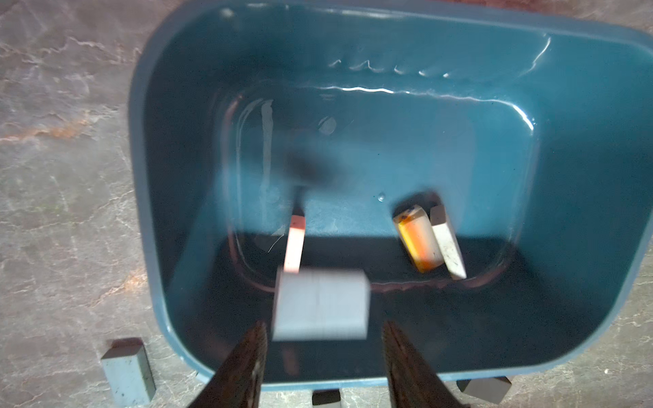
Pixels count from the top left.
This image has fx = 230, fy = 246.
Check which of the orange eraser at (x=417, y=243) and the point at (x=174, y=304) is farther from the camera.
=> orange eraser at (x=417, y=243)
What's the distance from my viewpoint to the storage box at (x=583, y=140) (centimeters)? Round it.
=> 14
For this image, determine the depth of the pink eraser at (x=295, y=243). Answer in centimeters. Round it.
=> 14
How much distance separates the camera from the white eraser at (x=446, y=247) (centimeters)? Round it.
=> 15
